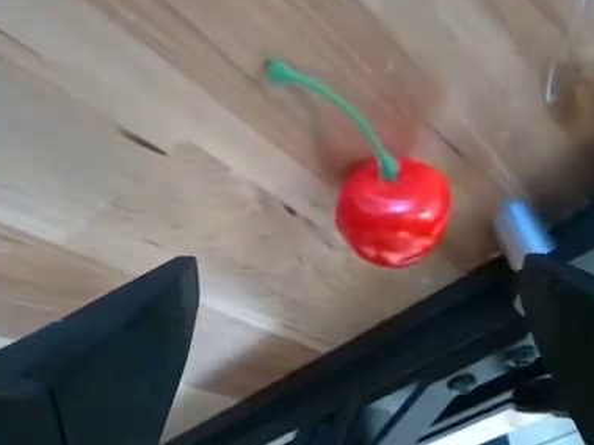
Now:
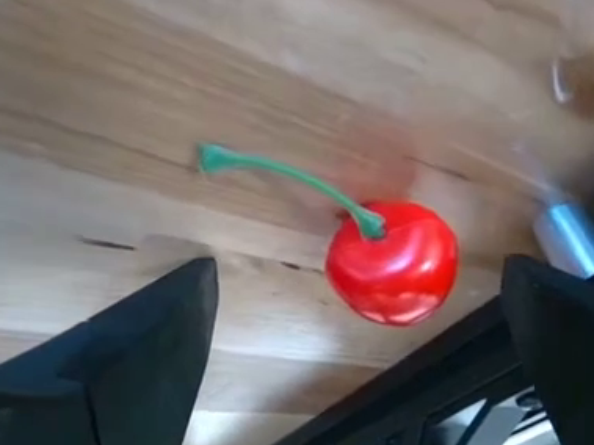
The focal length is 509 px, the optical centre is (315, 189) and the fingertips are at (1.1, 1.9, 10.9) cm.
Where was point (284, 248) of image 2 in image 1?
[293, 188]
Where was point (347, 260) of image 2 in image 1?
[361, 196]
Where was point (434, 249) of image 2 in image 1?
[435, 199]
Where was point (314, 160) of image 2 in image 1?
[354, 98]
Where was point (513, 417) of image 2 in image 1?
[441, 401]
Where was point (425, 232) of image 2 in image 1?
[430, 183]
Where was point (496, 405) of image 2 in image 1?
[427, 387]
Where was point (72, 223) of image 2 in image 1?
[124, 110]
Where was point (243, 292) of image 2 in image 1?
[238, 230]
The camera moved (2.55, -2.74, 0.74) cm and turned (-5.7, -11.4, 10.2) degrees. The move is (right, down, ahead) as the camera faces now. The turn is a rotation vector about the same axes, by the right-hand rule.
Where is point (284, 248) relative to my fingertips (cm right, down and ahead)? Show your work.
Match in image 1: (293, 188)
Lens distortion: small
Without the rotation = (293, 188) rotated by (5.7, 11.4, -10.2) degrees = (390, 132)
Disparity in y = 132 − 248 = -116 px
Pixels from centre = 132 − 189 = -57 px
Depth = (focal length × move down − pixels from centre × move ahead) / disparity = (509 × (-2.74) − (-57) × 0.74) / (-116) = (-1394.66 − (-42.18)) / (-116) = -1352.48 / (-116) = 11.7 cm
Right of the camera = (x − centre x) × depth / focal length = (284 − 315) × 11.7 / 509 = -0.7 cm
Down from the camera = (y − centre y) × depth / focal length = (248 − 189) × 11.7 / 509 = 1.4 cm
Offset = (right, down, depth) − fingertips = (-0.7, 1.4, 11.7) − (1.1, 1.9, 10.9) = (-1.8, -0.5, 0.8) cm
Would closing now pinch that exact spot? maybe
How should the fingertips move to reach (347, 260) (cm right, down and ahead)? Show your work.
Match in image 1: (361, 196)
Lens distortion: small
Without the rotation = (361, 196) rotated by (5.7, 11.4, -10.2) degrees = (462, 127)
Disparity in y = 127 − 260 = -133 px
Pixels from centre = 127 − 189 = -62 px
Depth = (focal length × move down − pixels from centre × move ahead) / disparity = (509 × (-2.74) − (-62) × 0.74) / (-133) = (-1394.66 − (-45.88)) / (-133) = -1348.78 / (-133) = 10.1 cm
Right of the camera = (x − centre x) × depth / focal length = (347 − 315) × 10.1 / 509 = 0.6 cm
Down from the camera = (y − centre y) × depth / focal length = (260 − 189) × 10.1 / 509 = 1.4 cm
Offset = (right, down, depth) − fingertips = (0.6, 1.4, 10.1) − (1.1, 1.9, 10.9) = (-0.5, -0.5, -0.8) cm
Would closing now pinch that exact spot? yes
